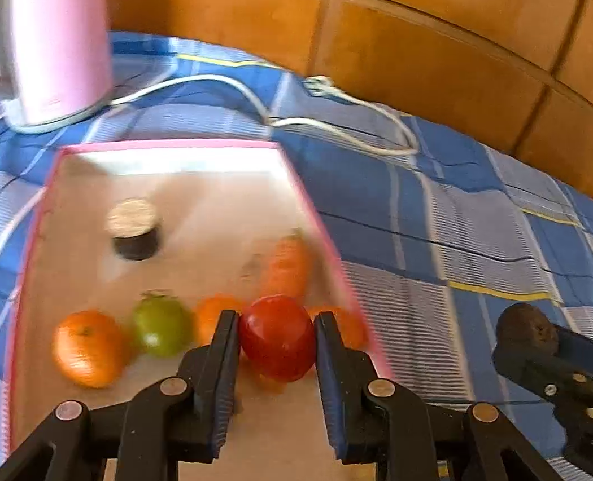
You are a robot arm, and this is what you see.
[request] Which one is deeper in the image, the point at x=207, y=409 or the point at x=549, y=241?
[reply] The point at x=549, y=241.
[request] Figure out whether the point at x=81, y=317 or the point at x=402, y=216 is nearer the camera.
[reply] The point at x=81, y=317.
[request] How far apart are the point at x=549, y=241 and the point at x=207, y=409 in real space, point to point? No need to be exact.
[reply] 45 centimetres.
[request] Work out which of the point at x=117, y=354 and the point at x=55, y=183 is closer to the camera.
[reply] The point at x=117, y=354.
